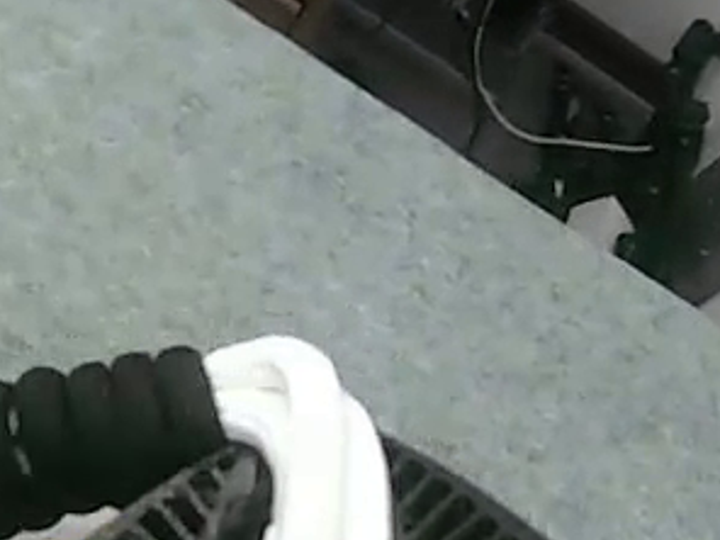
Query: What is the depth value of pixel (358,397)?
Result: 17.3in from the camera.
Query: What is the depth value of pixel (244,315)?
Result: 17.2in from the camera.
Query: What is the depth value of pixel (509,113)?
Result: 66.8in from the camera.
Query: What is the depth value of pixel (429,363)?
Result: 18.3in from the camera.
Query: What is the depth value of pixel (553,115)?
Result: 68.3in from the camera.
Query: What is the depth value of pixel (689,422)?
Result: 20.2in from the camera.
